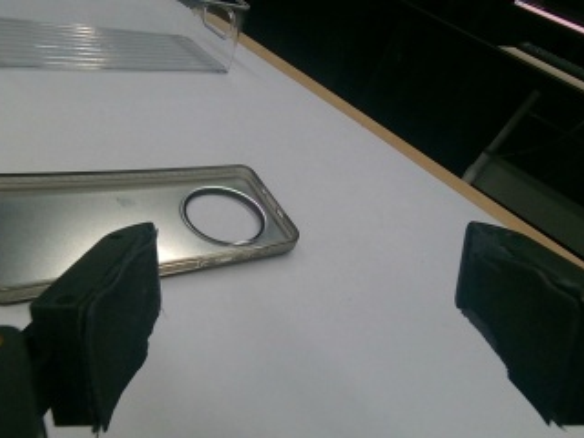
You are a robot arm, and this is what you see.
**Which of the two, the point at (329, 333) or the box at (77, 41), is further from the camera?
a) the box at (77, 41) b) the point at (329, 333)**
a

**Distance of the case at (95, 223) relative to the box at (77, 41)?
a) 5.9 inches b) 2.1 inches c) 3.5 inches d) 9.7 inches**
d

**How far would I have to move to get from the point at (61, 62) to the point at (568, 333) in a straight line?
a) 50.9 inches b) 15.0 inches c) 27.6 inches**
b

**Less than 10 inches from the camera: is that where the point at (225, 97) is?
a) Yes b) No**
b

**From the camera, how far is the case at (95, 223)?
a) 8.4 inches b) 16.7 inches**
a

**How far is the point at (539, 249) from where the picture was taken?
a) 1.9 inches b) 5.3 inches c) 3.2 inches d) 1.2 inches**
c

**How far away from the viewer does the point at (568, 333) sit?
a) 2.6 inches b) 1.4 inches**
a

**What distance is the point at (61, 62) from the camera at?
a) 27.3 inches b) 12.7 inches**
b

